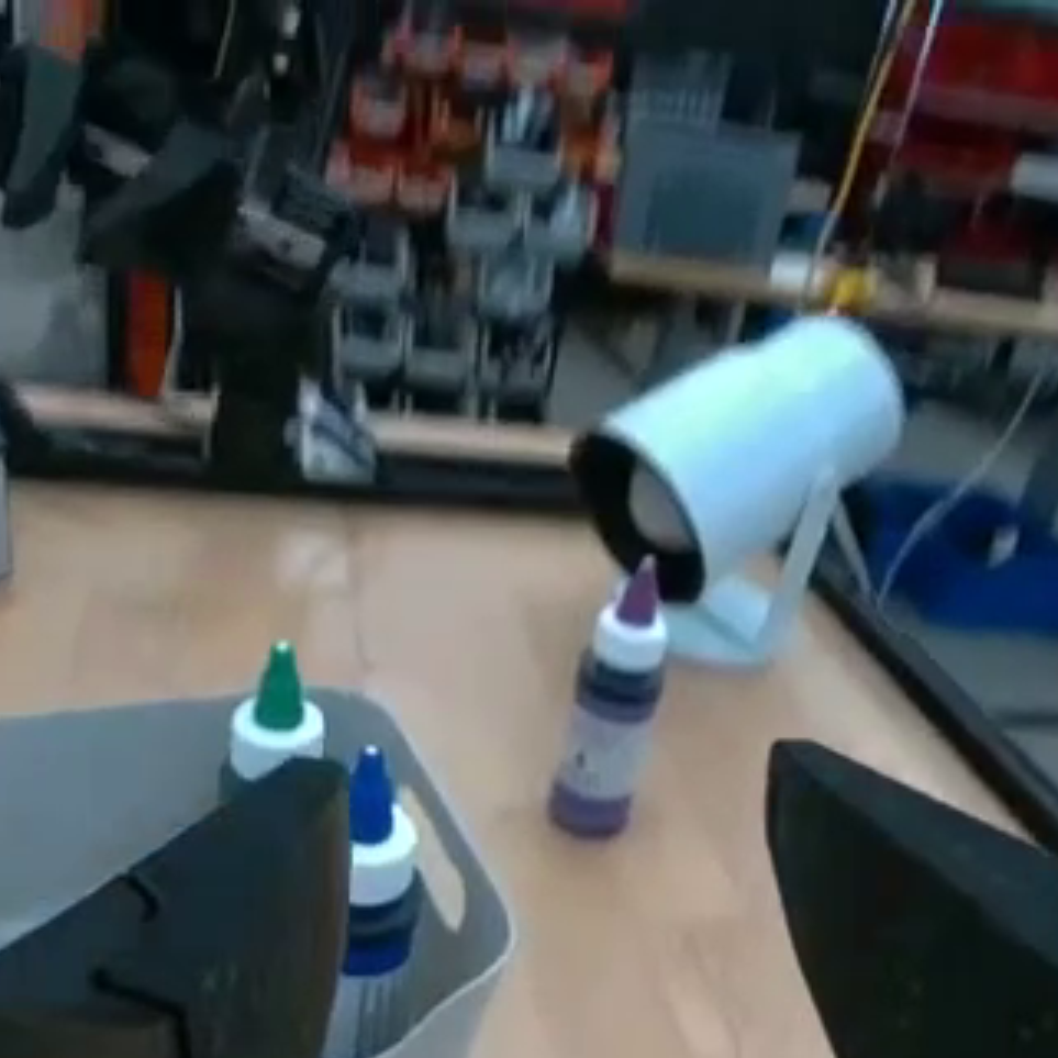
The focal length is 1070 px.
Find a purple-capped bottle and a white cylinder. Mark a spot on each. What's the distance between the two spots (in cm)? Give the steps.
Purple-capped bottle: at (627, 657), depth ≈ 41.1 cm
White cylinder: at (772, 416), depth ≈ 53.8 cm
Offset across the image ≈ 14.8 cm
Depth offset = 53.8 − 41.1 = 12.7 cm
Distance = √(offset across the image² + depth offset²) = √(14.8² + 12.7²) = 19.5 cm
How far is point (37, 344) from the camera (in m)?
2.91
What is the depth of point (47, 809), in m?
0.35
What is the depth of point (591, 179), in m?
2.17
